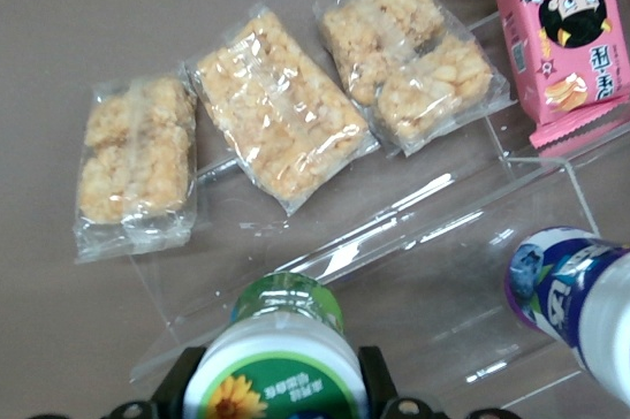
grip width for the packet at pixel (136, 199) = 66 millimetres
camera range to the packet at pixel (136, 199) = 241 millimetres
